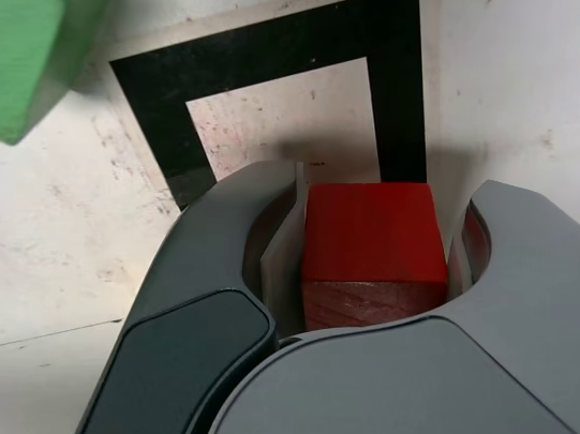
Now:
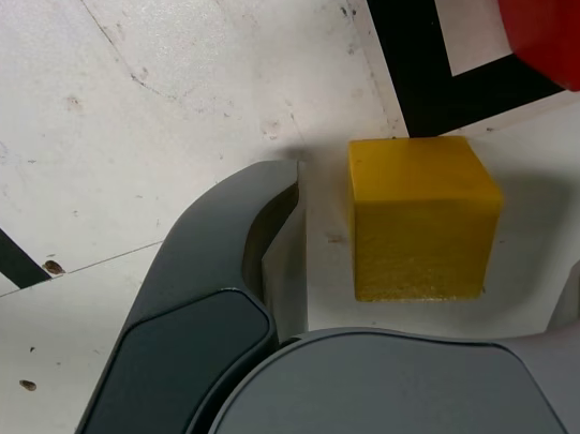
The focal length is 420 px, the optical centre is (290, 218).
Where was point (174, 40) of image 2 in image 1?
[18, 214]
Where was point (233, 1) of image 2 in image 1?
[69, 196]
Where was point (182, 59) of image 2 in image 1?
[26, 226]
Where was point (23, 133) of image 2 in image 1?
out of view
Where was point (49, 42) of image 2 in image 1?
out of view
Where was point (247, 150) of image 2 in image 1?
[84, 286]
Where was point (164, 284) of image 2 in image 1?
on the gripper
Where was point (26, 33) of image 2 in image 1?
out of view
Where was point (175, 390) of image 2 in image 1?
on the gripper
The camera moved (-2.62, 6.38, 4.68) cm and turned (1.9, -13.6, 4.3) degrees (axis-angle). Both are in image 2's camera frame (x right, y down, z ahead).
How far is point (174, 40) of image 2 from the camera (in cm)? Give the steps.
In image 1: (18, 214)
Lens distortion: small
Without the rotation = (18, 214) rotated by (-1.9, 13.6, -4.3) degrees = (143, 242)
Disparity in y = 242 - 40 = 202 px
Pixels from centre = 242 - 218 = 24 px
Depth = (focal length * move down - pixels from centre * move ahead) / disparity = (420 * 6.38 - 24 * 4.68) / 202 = (2679.6 - 112.32) / 202 = 2567.28 / 202 = 12.7 cm
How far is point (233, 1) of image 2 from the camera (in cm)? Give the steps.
In image 1: (69, 196)
Lens distortion: small
Without the rotation = (69, 196) rotated by (-1.9, 13.6, -4.3) degrees = (184, 223)
Disparity in y = 223 - 1 = 222 px
Pixels from centre = 223 - 218 = 5 px
Depth = (focal length * move down - pixels from centre * move ahead) / disparity = (420 * 6.38 - 5 * 4.68) / 222 = (2679.6 - 23.4) / 222 = 2656.2 / 222 = 12.0 cm
